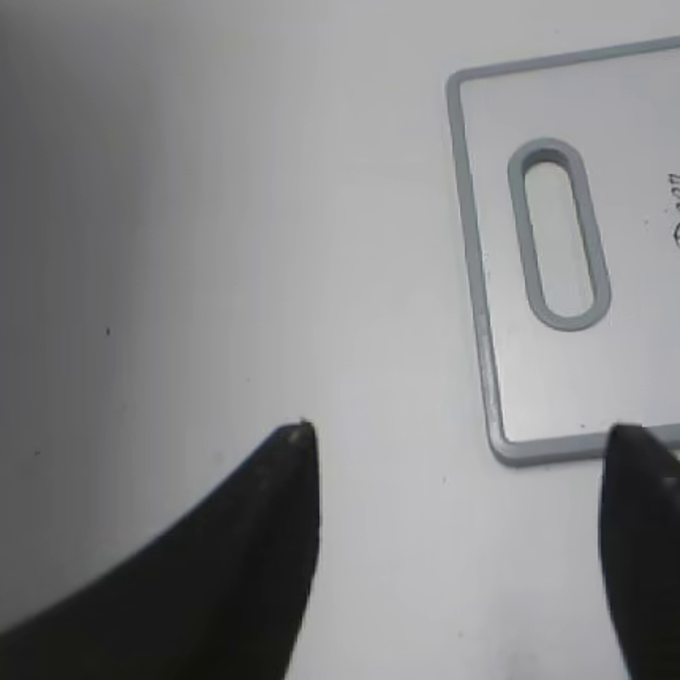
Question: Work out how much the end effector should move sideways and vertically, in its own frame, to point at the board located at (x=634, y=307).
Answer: Go 0.086 meters to the right and 0.068 meters down.

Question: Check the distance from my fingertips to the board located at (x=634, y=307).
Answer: Around 0.261 meters, I'd say.

